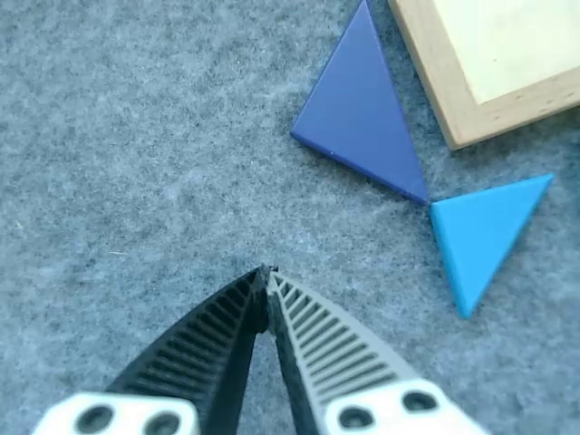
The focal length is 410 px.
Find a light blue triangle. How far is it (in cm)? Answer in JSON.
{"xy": [480, 236], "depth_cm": 11.4}
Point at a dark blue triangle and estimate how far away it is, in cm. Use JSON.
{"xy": [362, 119], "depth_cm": 12.2}
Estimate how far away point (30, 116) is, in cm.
15.2
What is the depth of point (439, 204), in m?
0.117
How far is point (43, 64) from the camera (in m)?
0.152
